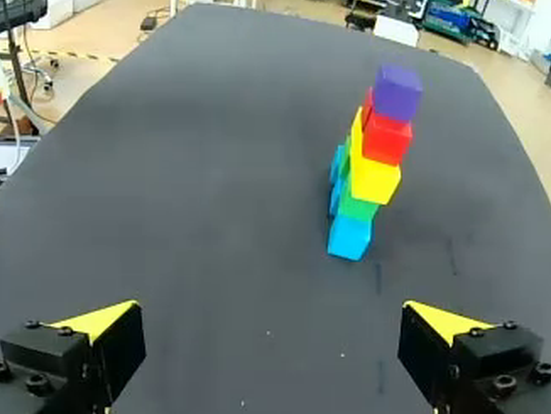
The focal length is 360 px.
[INFO] the yellow cube at pixel (377,178) camera distance: 26 centimetres
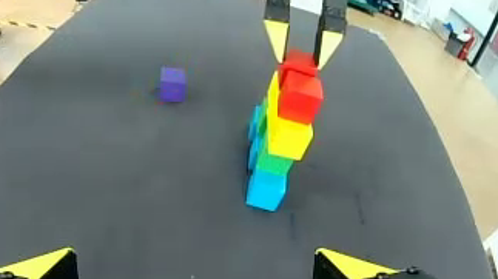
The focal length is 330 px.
[INFO] the red cube at pixel (301,93) camera distance: 25 centimetres
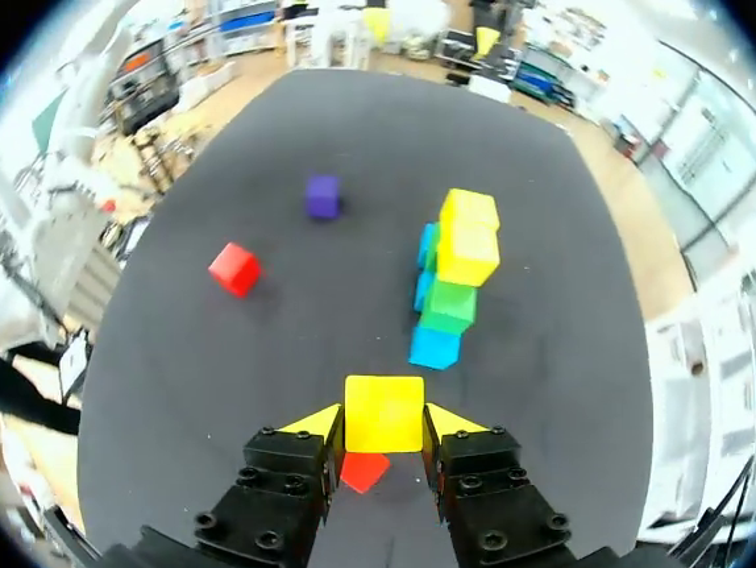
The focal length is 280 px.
[INFO] the red cube at pixel (236,269) camera distance: 20 centimetres
